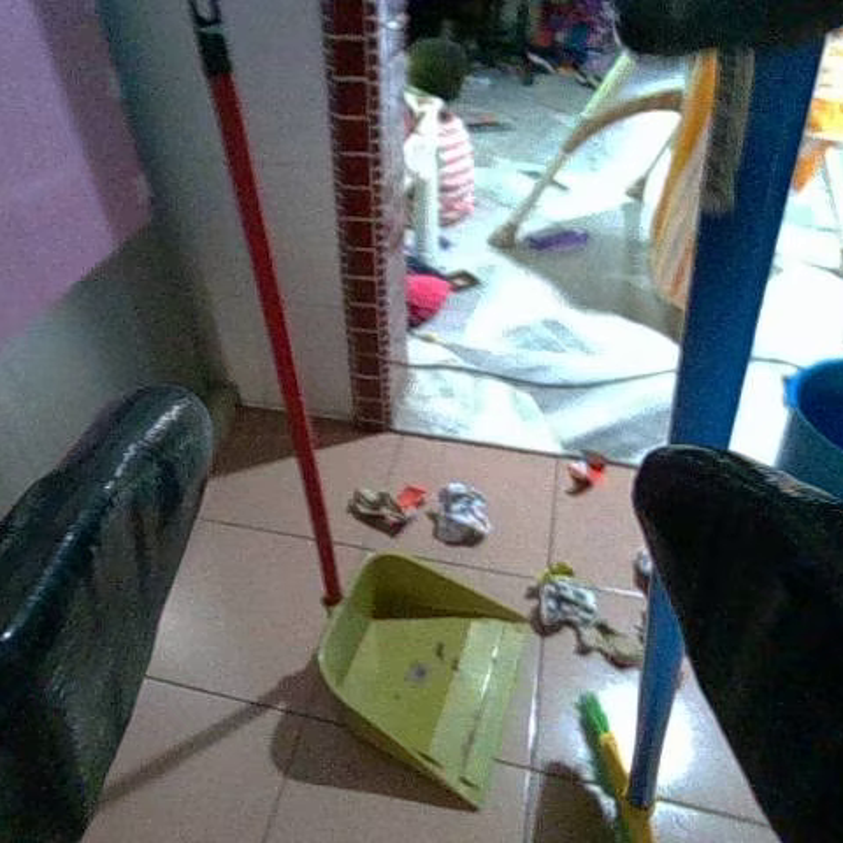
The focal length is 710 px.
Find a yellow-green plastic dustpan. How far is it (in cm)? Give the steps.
Pixel: (431, 668)
Edge pixels: (329, 620), (505, 715)
Size in the image = √((505 - 329)² + (715 - 620)²) = 200 px
Physical size ≈ 26.5 cm
Distance from the camera = focal length · physical size / size in the image = 710 · 26.5 / 200 = 94.1 cm
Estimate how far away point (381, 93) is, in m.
1.001
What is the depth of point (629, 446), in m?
1.315
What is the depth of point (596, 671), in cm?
98.3
